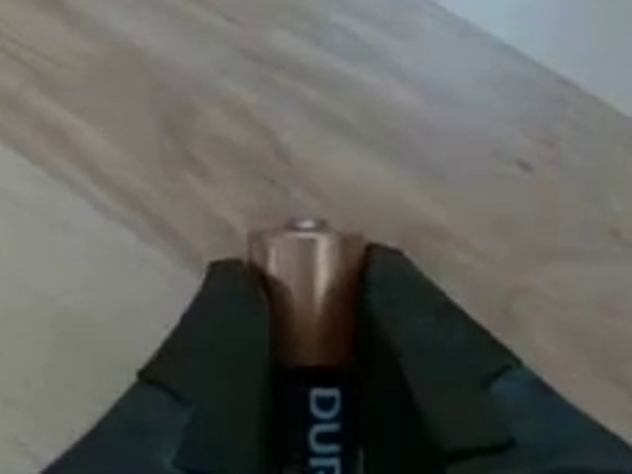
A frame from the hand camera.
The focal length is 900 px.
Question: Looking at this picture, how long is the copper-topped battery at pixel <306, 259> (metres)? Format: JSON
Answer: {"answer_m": 0.015}

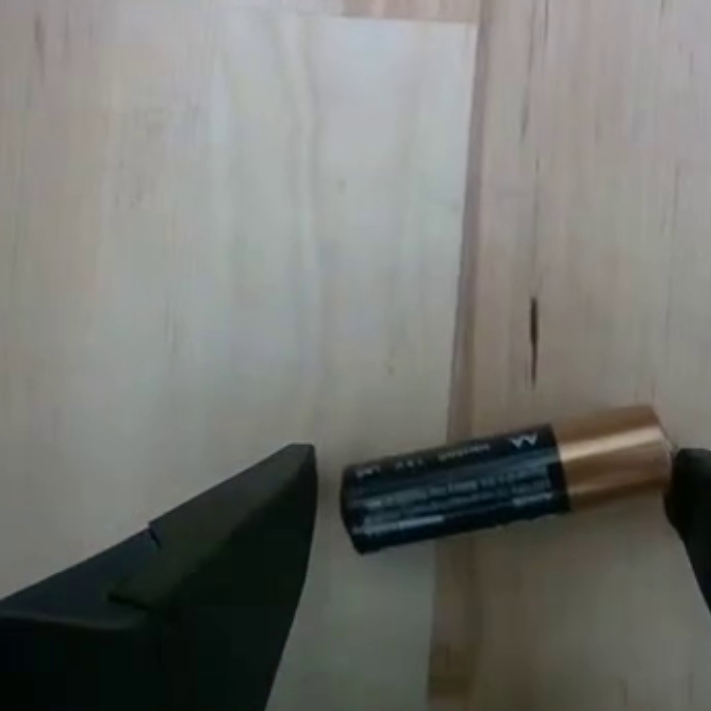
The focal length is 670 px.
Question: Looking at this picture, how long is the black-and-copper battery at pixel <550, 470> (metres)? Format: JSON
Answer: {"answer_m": 0.049}

